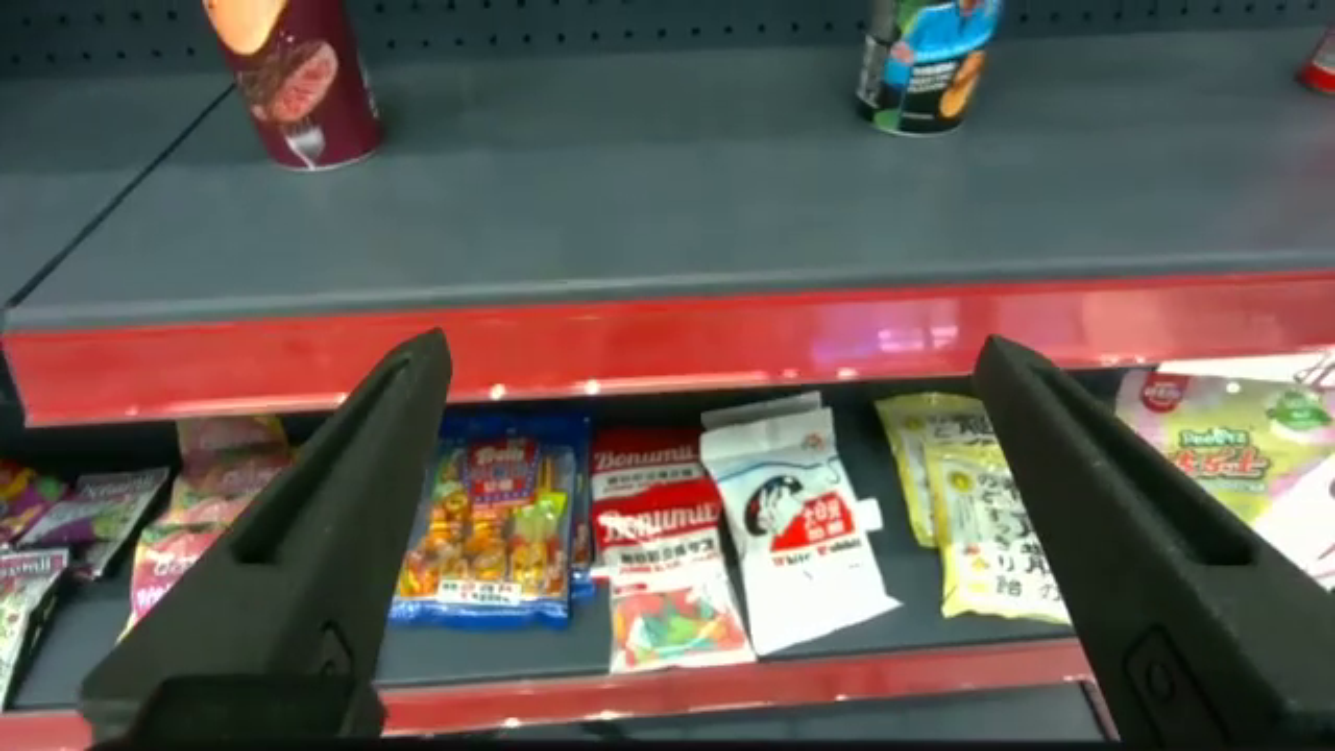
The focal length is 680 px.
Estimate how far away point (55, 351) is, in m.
0.29
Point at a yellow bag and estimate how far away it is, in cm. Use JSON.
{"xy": [993, 562], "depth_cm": 63.0}
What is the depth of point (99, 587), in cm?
68.2
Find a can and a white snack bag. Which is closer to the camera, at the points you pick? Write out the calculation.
Can: pixel (284, 38), depth ≈ 33.4 cm
White snack bag: pixel (814, 583), depth ≈ 61.9 cm
Compare the depths: 33.4 < 61.9
Closer to the camera: can
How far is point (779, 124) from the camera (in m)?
0.41
